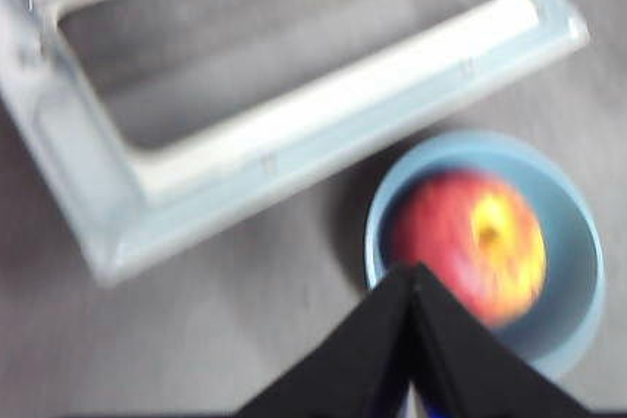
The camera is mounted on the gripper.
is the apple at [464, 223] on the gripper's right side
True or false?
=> true
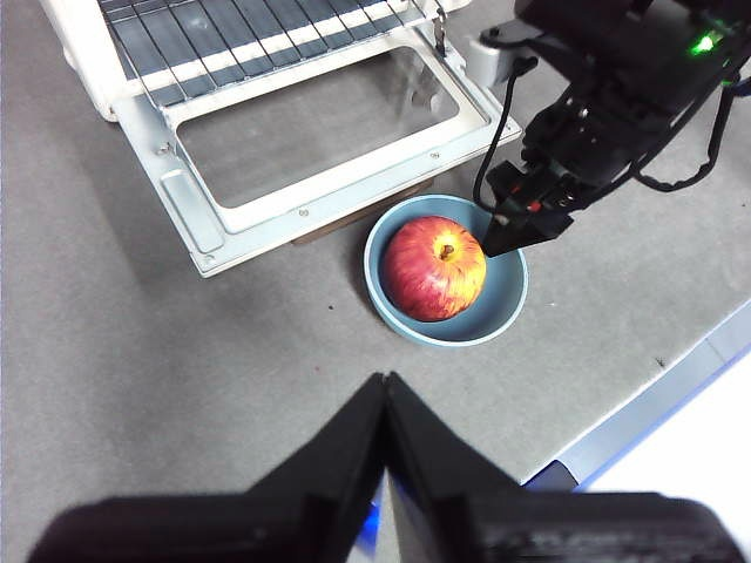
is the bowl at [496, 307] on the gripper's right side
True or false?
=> true
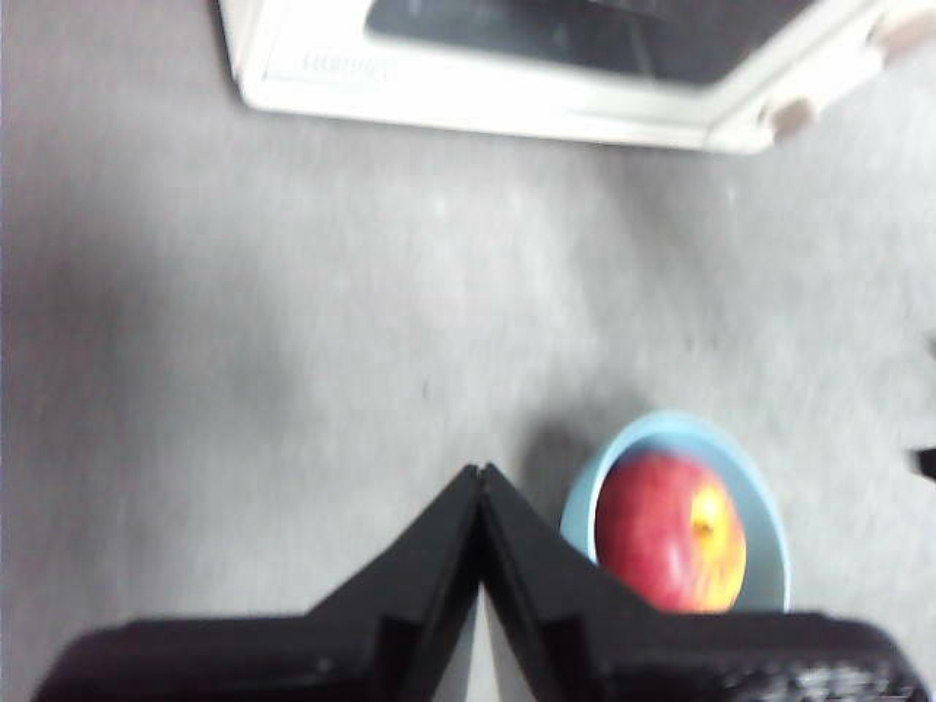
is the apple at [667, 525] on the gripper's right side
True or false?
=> true
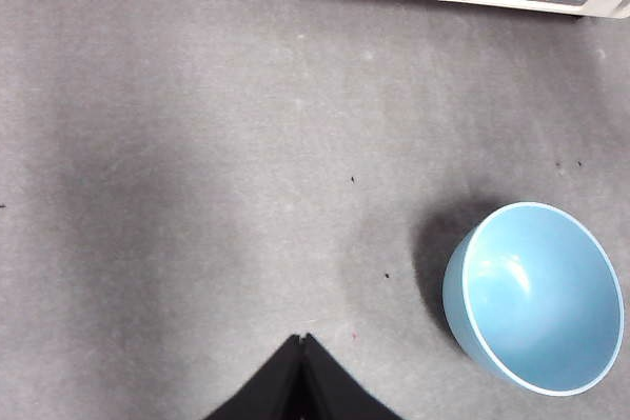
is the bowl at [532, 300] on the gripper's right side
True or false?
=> true
